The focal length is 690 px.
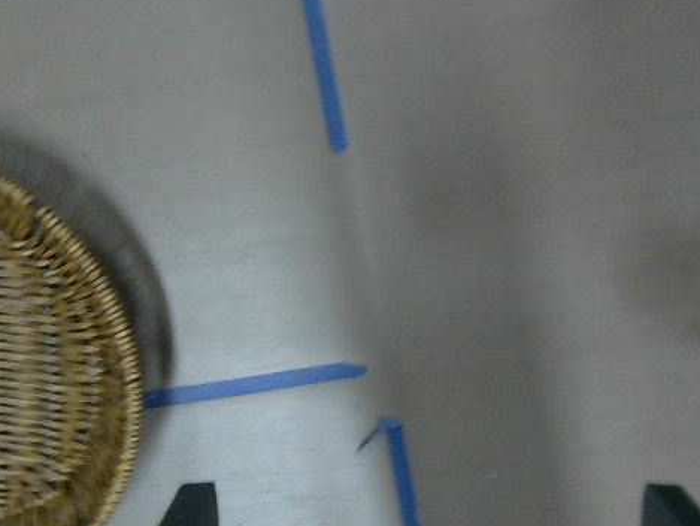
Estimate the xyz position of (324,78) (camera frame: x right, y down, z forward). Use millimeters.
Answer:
(-13, -97, 368)

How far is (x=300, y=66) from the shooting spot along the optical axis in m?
0.368

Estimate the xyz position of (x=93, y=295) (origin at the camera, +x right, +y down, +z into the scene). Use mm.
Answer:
(-132, 17, 358)

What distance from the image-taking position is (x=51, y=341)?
0.384 meters

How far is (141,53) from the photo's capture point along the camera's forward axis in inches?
14.57

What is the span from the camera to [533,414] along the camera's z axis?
38.3 centimetres

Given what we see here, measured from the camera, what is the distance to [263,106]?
37.1 centimetres

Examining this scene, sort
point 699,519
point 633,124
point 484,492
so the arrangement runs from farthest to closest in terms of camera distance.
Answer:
point 484,492 > point 633,124 > point 699,519

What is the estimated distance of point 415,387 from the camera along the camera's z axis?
0.384 m

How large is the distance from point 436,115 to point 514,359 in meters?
0.139

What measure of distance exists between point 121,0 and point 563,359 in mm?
304

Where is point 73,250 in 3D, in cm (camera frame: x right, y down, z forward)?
(-13.5, -0.6, 34.0)

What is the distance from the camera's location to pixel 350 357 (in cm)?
38.4

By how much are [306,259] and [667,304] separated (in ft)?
0.649

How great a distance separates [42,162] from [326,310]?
173 millimetres

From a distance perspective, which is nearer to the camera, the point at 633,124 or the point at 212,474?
the point at 633,124

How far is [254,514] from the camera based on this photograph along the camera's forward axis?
0.396 meters

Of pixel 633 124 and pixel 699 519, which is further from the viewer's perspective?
pixel 633 124

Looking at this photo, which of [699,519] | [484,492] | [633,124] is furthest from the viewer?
[484,492]

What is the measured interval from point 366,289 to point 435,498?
126mm

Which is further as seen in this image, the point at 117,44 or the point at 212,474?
the point at 212,474

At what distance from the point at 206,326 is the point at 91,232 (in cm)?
8.1

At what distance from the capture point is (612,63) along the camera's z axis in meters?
0.361
